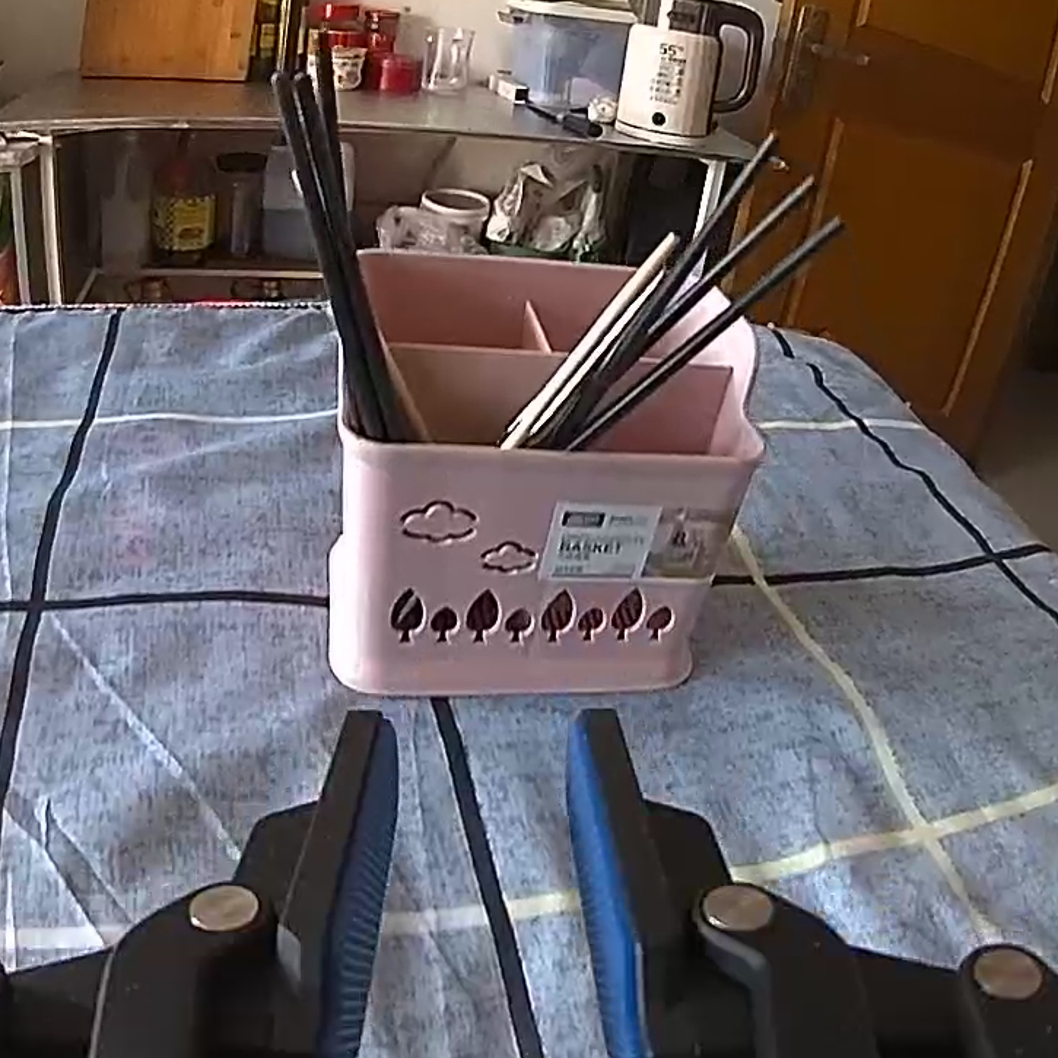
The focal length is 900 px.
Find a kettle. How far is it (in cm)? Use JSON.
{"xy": [673, 94], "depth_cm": 122.6}
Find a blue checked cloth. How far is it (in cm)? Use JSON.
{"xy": [0, 615], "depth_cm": 33.7}
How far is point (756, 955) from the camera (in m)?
0.071
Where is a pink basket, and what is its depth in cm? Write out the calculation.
Location: (479, 568)
Edges: (344, 469), (743, 496)
Apparent span = √((743 - 344)² + (496 - 469)²) = 400 px
Real span ≈ 14.0 cm
Depth = focal length × real span / apparent span = 900 × 14.0 / 400 = 31.5 cm
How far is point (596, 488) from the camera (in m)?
0.301
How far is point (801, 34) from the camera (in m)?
1.295
